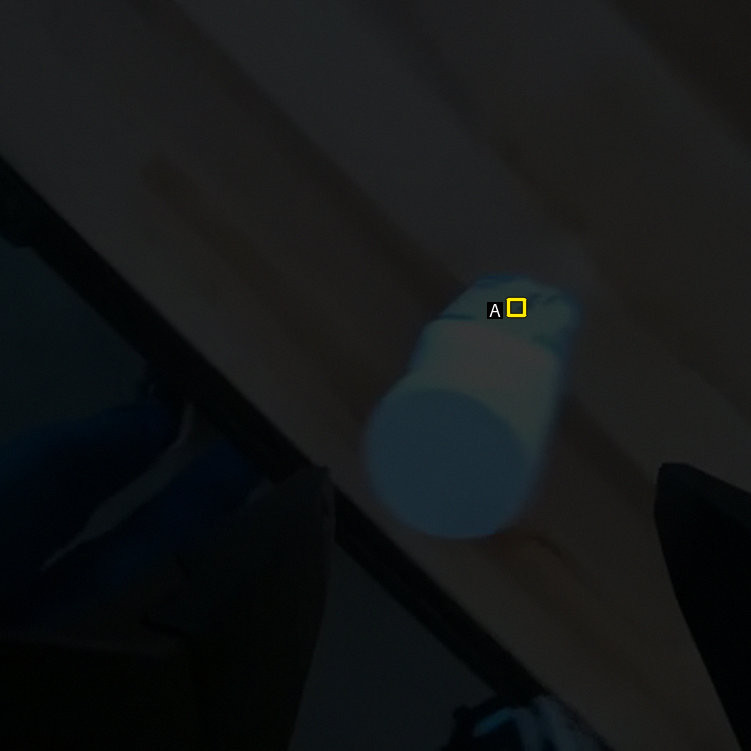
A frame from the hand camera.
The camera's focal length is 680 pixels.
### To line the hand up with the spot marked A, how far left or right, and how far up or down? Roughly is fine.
right: 0.01 metres and up: 0.01 metres

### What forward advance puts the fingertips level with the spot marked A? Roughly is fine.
0.09 metres

